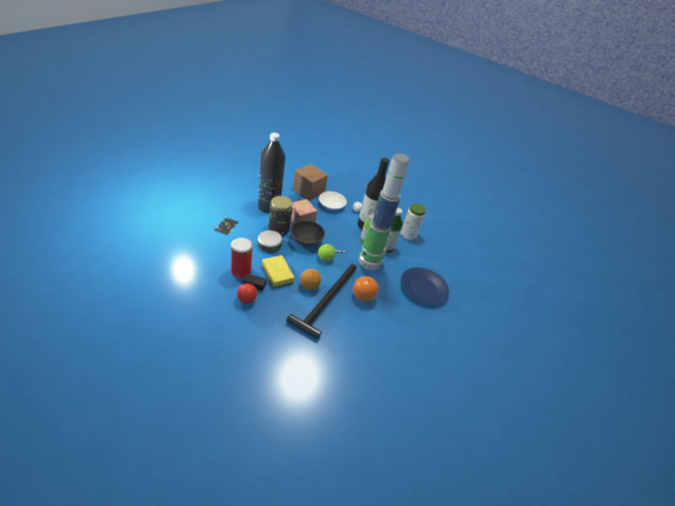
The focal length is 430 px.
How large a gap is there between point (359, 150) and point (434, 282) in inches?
35.15

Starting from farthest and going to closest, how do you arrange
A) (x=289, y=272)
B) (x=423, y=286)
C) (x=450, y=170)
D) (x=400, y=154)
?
(x=450, y=170), (x=423, y=286), (x=289, y=272), (x=400, y=154)

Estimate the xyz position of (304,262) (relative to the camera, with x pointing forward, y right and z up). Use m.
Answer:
(1.499, -0.116, -0.034)

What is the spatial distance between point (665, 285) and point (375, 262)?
123.5 centimetres

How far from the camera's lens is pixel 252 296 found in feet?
4.255

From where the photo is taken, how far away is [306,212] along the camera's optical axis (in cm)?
159.9

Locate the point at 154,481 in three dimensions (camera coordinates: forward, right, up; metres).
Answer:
(0.933, -0.395, -0.496)

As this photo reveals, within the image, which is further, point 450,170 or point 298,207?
point 450,170

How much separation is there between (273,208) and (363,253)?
350mm

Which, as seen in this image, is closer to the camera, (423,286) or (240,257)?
(240,257)

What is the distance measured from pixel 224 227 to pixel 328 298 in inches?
19.16

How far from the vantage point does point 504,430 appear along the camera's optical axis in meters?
1.164

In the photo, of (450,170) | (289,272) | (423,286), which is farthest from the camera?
(450,170)

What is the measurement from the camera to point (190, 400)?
1.077 meters

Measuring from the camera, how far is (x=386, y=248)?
1597mm

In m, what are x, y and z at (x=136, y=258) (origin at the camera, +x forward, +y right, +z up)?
(1.383, -0.646, -0.018)

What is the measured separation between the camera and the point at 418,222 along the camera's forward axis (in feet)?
5.331

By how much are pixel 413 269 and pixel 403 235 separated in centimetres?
18.6

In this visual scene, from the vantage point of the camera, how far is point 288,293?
1.384 meters

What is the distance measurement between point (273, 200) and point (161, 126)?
2.770ft

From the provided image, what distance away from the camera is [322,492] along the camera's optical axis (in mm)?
974

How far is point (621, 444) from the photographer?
47.05 inches
